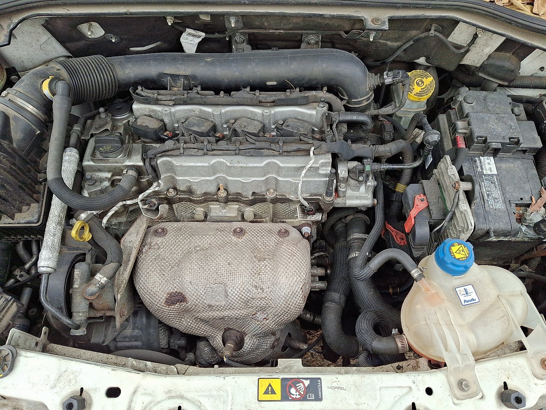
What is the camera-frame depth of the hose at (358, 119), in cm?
83.0
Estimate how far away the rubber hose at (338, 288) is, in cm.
81.6
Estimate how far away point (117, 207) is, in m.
0.743
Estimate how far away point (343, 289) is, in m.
0.783
